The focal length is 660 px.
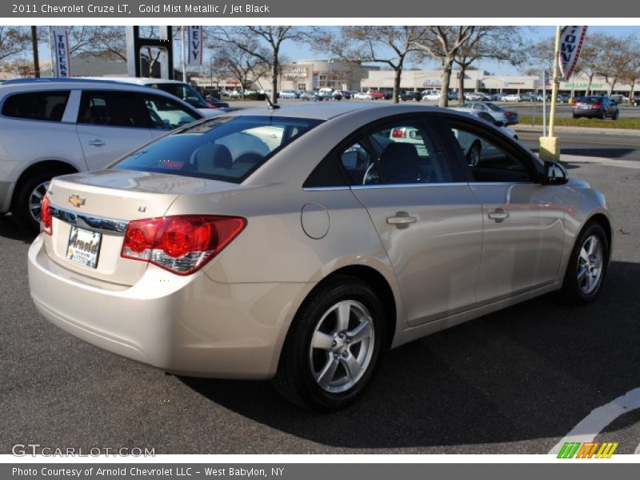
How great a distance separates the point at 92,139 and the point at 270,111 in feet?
14.9

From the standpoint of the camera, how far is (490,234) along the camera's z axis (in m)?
4.27

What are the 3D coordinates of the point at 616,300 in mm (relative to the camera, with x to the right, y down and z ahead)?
(2552, 520, 5668)

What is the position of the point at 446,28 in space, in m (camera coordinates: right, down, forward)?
(7.69, -12.92, 40.19)

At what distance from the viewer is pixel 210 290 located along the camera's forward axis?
118 inches

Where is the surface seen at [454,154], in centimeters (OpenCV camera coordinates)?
(87, -55, 427)

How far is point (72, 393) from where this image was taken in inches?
146

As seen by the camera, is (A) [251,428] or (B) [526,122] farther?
(B) [526,122]

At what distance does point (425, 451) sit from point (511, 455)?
41cm

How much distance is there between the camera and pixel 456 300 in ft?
13.5

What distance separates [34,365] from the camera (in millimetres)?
4059

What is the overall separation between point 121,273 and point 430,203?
182cm

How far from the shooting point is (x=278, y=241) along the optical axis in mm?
3164

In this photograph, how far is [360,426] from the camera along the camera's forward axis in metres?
3.42

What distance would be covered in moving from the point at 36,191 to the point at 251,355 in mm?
5454

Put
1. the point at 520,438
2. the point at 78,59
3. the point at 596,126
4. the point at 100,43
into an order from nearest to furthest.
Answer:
1. the point at 520,438
2. the point at 596,126
3. the point at 100,43
4. the point at 78,59

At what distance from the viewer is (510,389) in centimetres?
389

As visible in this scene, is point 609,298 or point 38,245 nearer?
point 38,245

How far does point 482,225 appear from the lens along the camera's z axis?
166 inches

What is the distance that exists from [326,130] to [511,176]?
178cm

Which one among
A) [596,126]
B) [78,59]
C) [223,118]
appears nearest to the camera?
[223,118]

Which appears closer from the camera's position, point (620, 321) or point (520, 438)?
point (520, 438)

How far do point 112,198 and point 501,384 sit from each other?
2.48 metres
